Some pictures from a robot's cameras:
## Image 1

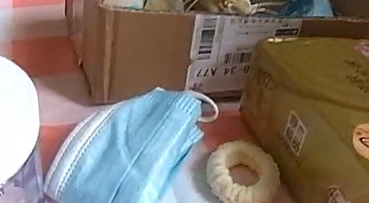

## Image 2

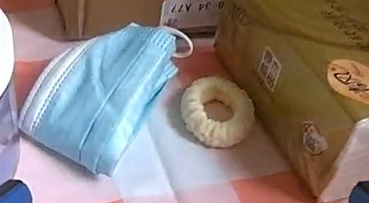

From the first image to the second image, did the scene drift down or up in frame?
up
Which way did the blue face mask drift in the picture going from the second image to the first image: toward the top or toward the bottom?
toward the bottom
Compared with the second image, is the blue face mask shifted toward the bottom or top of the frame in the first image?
bottom
